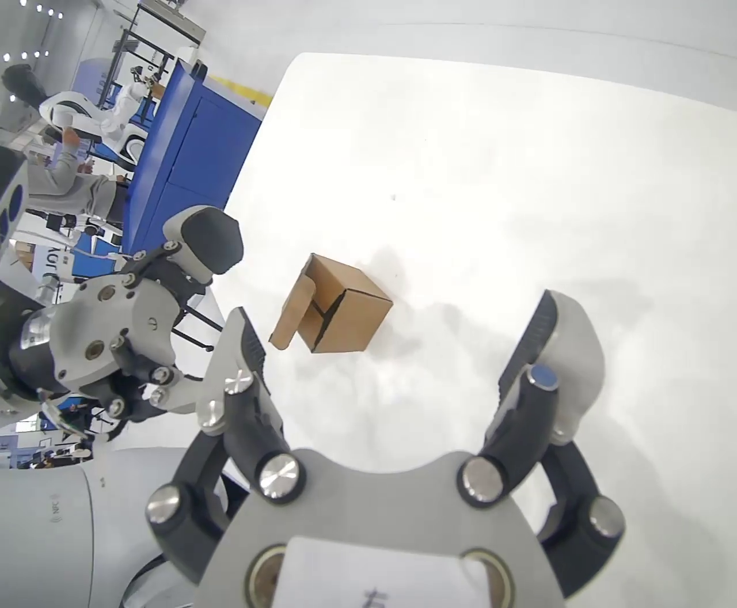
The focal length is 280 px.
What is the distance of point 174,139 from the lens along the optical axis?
0.806 meters

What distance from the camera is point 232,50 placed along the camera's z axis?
3241mm

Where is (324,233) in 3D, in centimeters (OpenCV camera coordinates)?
(-8.5, -8.9, 44.0)

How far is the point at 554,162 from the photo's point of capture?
0.827 ft

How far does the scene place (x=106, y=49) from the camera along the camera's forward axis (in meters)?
3.645

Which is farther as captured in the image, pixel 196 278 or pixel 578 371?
pixel 196 278

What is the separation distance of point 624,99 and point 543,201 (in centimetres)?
10.4

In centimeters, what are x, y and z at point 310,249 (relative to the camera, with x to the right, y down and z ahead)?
(-11.2, -6.7, 45.6)

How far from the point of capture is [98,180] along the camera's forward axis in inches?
57.52

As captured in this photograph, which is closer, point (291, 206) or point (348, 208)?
point (348, 208)

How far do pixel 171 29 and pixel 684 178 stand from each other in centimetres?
623.5

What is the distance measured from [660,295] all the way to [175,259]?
0.345 metres

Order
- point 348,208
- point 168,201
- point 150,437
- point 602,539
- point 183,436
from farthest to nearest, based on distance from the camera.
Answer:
point 150,437 > point 183,436 > point 168,201 > point 348,208 > point 602,539

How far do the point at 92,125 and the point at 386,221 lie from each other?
2637 mm

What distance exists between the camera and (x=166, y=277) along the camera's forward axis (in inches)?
7.23

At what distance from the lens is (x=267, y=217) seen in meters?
0.562

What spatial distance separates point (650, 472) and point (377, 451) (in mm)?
242

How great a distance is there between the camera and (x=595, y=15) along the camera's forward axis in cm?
85.0

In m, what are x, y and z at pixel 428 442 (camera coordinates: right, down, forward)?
(0.051, 0.158, 0.282)

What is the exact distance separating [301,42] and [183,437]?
353.2 centimetres

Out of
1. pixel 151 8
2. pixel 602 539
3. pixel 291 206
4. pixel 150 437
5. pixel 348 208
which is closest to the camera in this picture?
pixel 602 539

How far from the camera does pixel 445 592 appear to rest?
0.138 feet

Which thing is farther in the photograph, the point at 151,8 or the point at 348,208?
the point at 151,8
